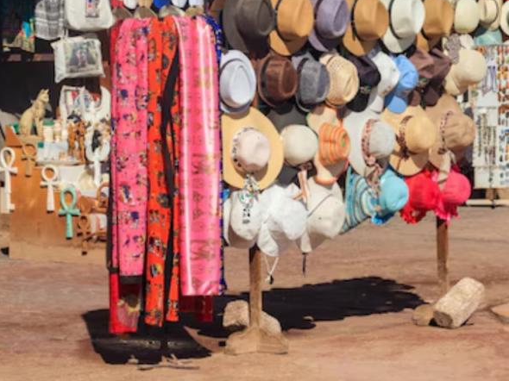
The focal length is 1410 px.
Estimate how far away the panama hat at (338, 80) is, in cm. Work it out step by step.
Edge pixels: (334, 52), (342, 106)
Real size ≈ 35.2 cm
Apparent size = sqrt((342 - 334)^2 + (106 - 52)^2) = 55 px
Depth = focal length * real size / apparent size = 1410 * 35.2 / 55 = 902.4 cm
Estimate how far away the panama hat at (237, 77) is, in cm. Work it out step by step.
Edge pixels: (236, 49), (236, 113)
Real size ≈ 38.0 cm
Apparent size = 113 - 49 = 64 px
Depth = focal length * real size / apparent size = 1410 * 38.0 / 64 = 837.2 cm
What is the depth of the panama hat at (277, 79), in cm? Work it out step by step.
Edge pixels: (276, 53), (276, 105)
Real size ≈ 32.2 cm
Apparent size = 105 - 53 = 52 px
Depth = focal length * real size / apparent size = 1410 * 32.2 / 52 = 873.1 cm
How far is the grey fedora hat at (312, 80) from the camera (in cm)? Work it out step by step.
Edge pixels: (306, 51), (311, 108)
Real size ≈ 36.6 cm
Apparent size = sqrt((311 - 306)^2 + (108 - 51)^2) = 57 px
Depth = focal length * real size / apparent size = 1410 * 36.6 / 57 = 905.4 cm
